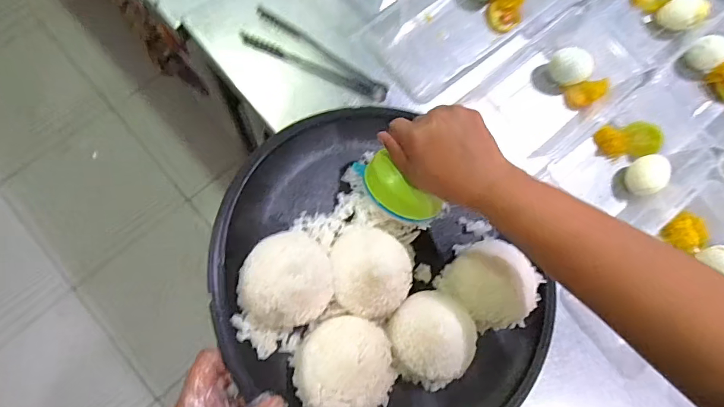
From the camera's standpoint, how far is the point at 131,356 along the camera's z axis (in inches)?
51.01

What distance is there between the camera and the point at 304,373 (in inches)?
14.00

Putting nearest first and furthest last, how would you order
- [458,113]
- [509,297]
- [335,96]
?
[458,113] → [509,297] → [335,96]

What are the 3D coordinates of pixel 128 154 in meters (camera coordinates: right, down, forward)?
(-0.741, -0.157, 1.320)

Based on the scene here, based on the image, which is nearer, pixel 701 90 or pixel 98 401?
pixel 701 90

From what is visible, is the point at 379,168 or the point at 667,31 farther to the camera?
the point at 667,31

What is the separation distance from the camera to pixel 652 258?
27.7 centimetres

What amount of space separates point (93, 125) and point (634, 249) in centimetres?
163.8

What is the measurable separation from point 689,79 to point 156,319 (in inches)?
56.38

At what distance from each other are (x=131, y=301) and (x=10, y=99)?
0.877m

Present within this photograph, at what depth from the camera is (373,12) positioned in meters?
0.516

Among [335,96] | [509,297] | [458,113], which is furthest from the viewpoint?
[335,96]

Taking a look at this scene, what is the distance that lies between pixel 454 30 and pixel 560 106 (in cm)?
16.5

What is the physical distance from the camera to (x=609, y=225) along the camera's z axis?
0.296 m

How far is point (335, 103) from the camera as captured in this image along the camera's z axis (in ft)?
1.611

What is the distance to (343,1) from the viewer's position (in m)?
0.514

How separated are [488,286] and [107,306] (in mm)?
1254

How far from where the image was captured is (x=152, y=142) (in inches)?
53.50

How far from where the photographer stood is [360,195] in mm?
433

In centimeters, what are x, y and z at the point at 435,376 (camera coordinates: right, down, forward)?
(6.5, 15.4, 38.5)

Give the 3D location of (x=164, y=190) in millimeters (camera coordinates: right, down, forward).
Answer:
(-649, -44, 1377)

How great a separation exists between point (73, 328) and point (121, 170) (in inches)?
20.31

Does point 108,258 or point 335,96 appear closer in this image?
point 335,96
